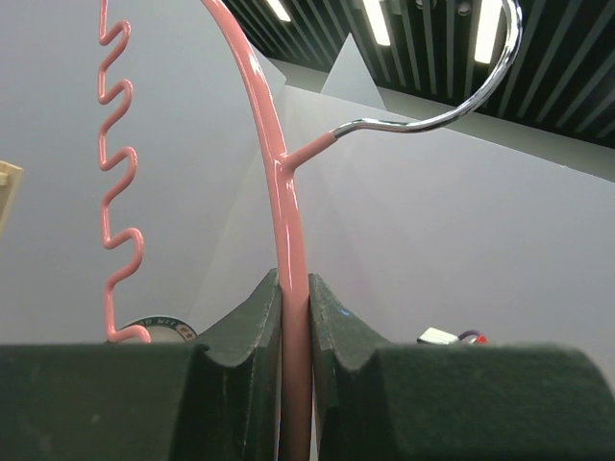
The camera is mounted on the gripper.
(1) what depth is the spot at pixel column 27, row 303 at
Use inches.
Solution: 24.7 inches
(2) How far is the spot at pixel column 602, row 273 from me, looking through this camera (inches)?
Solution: 27.2 inches
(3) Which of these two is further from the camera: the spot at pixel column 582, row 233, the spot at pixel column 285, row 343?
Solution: the spot at pixel column 582, row 233
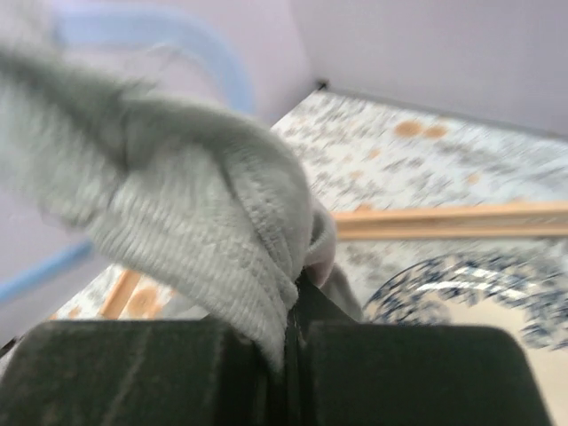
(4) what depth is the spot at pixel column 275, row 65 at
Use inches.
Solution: 25.9 inches
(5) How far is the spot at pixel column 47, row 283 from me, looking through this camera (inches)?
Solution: 22.0 inches
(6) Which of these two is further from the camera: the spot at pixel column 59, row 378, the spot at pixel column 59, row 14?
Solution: the spot at pixel column 59, row 14
